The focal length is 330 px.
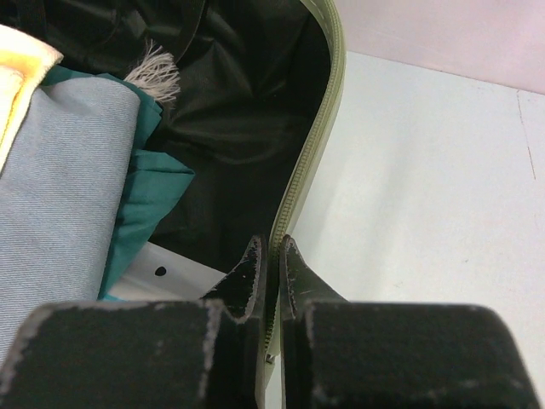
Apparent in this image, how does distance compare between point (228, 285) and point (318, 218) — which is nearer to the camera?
point (228, 285)

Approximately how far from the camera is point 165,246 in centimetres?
23.5

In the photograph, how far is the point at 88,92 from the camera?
0.201 m

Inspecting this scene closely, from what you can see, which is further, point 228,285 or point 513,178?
point 513,178

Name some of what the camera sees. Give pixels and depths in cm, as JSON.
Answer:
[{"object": "teal cloth", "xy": [154, 179], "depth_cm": 22.6}, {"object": "grey-blue cloth", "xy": [51, 196], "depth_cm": 18.4}]

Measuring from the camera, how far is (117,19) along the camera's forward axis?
0.268m

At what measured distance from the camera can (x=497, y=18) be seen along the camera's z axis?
0.732 ft

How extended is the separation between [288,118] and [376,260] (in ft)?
0.403

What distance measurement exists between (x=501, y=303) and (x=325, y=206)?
0.138 metres

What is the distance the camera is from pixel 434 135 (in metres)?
0.266

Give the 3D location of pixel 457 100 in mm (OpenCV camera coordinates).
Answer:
(148, -84, 273)

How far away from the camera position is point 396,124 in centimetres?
27.1

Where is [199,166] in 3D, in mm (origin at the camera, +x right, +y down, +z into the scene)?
(-56, -27, 246)

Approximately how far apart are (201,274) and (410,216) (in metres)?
0.157

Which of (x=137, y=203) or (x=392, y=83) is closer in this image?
(x=137, y=203)

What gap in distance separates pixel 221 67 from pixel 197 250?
141mm

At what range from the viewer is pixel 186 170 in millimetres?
238

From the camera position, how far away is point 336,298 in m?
0.084
